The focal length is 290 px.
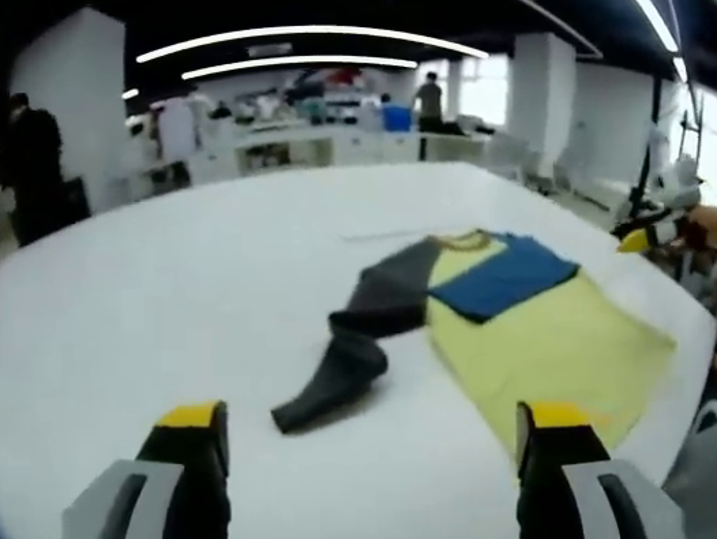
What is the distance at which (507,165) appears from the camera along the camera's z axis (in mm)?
2370

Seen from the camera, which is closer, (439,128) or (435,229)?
(435,229)

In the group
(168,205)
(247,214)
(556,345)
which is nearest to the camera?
(556,345)

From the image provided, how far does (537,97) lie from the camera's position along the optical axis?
316.8 centimetres

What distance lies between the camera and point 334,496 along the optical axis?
164mm

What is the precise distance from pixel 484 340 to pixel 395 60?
270.37 inches

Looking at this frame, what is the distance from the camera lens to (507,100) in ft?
12.967

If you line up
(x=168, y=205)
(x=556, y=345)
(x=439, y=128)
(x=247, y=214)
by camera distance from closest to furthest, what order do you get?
(x=556, y=345) < (x=247, y=214) < (x=168, y=205) < (x=439, y=128)

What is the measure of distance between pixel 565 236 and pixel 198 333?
0.749 m

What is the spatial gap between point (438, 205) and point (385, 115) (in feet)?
7.415

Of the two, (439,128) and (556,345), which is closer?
(556,345)

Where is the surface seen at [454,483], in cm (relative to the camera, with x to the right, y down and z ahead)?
(7.2, 16.2, 16.7)

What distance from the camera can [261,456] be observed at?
189 millimetres

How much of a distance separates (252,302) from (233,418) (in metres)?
0.172

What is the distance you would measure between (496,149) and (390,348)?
2.592 meters

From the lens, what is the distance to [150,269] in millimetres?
437

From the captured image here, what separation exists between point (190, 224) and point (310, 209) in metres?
0.298

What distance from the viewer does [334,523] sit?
5.69 inches

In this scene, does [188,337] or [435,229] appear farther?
[435,229]

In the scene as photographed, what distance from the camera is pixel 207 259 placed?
459 millimetres

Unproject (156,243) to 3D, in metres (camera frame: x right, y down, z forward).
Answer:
(-0.450, -0.063, 0.529)

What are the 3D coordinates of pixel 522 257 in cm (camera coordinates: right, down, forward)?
(29.1, -2.5, 45.8)

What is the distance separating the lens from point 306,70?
16.598ft
